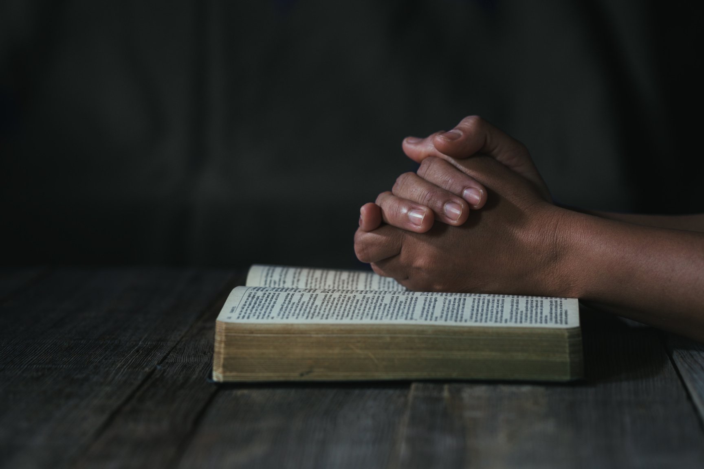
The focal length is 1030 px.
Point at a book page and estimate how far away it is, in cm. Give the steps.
Position in the image: (395, 309)
Opposite edges: (223, 306), (578, 312)
Span in the image = √((578 − 223)² + (312 − 306)²) = 355 px
Physical span ≈ 18.6 cm
Depth = focal length × physical span / span in the image = 1030 × 18.6 / 355 = 54.0 cm
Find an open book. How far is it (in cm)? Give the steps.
Position in the image: (387, 329)
Opposite edges: (218, 324), (579, 338)
Span in the image = √((579 − 218)² + (338 − 324)²) = 361 px
Physical span ≈ 18.2 cm
Depth = focal length × physical span / span in the image = 1030 × 18.2 / 361 = 51.9 cm
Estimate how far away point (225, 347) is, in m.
0.521
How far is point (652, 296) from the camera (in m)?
0.556
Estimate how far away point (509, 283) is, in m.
0.588
